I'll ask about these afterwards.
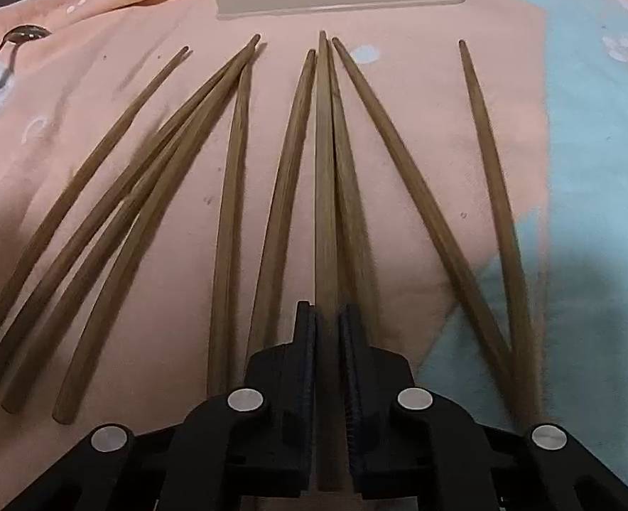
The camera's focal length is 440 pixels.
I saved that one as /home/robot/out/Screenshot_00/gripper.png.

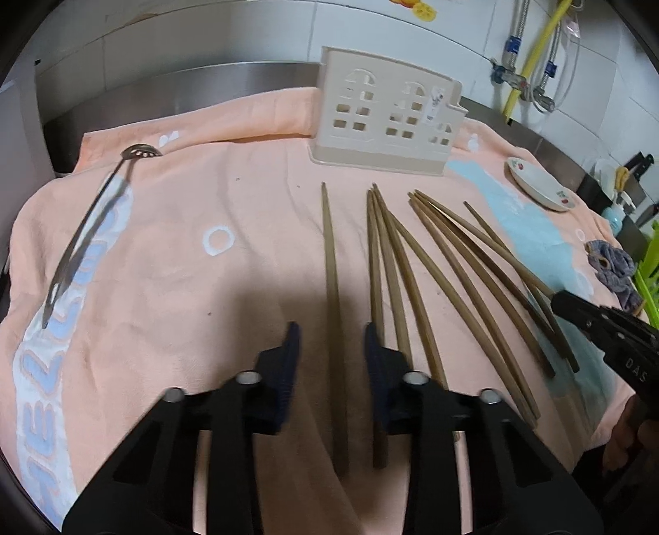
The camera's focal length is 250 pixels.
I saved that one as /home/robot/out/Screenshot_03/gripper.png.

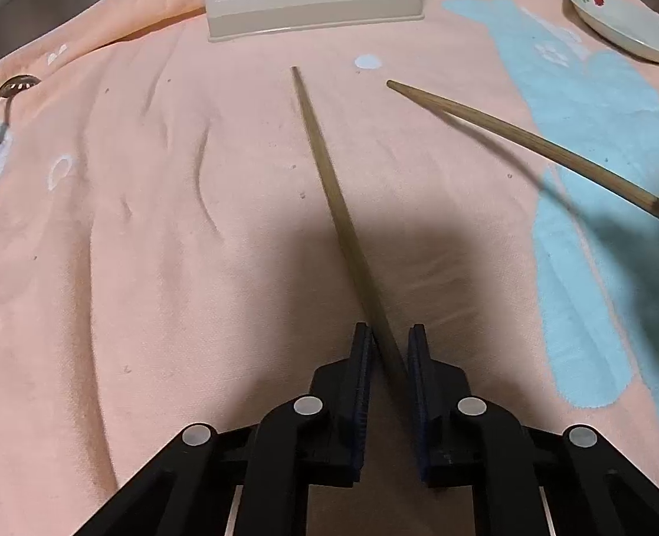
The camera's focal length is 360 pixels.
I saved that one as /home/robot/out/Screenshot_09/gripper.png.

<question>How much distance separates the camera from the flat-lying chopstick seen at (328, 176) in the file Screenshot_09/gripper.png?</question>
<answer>16.5 cm</answer>
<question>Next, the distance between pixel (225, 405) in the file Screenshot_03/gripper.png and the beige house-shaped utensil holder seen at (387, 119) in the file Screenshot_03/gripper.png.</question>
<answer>29.4 cm</answer>
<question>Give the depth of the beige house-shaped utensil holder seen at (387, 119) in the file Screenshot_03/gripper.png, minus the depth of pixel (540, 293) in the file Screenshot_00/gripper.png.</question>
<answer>11.9 cm</answer>
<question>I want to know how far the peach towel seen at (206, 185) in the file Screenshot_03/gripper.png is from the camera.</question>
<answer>22.1 cm</answer>
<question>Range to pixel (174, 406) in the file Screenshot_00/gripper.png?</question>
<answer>12.9 cm</answer>
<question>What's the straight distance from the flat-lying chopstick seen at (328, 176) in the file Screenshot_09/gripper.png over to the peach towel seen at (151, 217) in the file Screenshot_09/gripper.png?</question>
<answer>8.9 cm</answer>
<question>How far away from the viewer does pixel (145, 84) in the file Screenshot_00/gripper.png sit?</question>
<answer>25.1 cm</answer>
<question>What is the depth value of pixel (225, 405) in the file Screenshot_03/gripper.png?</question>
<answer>6.0 cm</answer>
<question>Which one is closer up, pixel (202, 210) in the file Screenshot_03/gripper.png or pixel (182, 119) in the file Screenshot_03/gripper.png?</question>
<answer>pixel (202, 210) in the file Screenshot_03/gripper.png</answer>
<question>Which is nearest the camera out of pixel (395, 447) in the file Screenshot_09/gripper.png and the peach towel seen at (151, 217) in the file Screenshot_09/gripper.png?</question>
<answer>pixel (395, 447) in the file Screenshot_09/gripper.png</answer>
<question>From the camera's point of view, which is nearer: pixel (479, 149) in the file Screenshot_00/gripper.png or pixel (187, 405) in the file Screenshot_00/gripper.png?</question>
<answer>pixel (187, 405) in the file Screenshot_00/gripper.png</answer>
